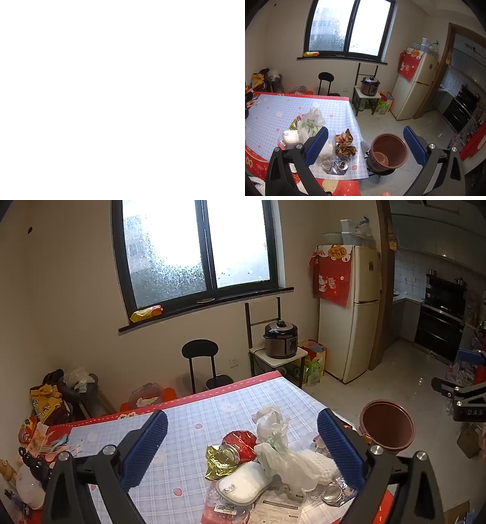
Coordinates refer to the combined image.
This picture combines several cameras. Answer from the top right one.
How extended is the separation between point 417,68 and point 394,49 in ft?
1.890

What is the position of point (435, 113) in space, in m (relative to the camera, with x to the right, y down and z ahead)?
(2.228, 0.432, 2.298)

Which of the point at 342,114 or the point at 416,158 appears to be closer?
the point at 416,158

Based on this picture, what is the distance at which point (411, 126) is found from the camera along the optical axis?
5.662 feet

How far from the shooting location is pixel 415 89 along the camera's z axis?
1383 millimetres

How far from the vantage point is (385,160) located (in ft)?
2.201

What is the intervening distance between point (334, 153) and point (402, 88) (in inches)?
62.21

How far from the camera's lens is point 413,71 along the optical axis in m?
1.306

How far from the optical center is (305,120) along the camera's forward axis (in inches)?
12.95

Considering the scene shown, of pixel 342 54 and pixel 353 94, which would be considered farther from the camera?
pixel 353 94

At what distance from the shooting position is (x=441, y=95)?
2077 millimetres

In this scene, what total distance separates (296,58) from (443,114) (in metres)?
3.985

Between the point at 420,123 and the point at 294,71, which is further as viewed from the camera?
the point at 420,123

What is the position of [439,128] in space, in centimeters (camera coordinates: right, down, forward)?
(197.2, 73.9, 180.0)

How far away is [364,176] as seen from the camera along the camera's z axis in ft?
1.019

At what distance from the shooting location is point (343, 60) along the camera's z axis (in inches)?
53.91

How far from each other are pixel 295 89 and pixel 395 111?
1.934m
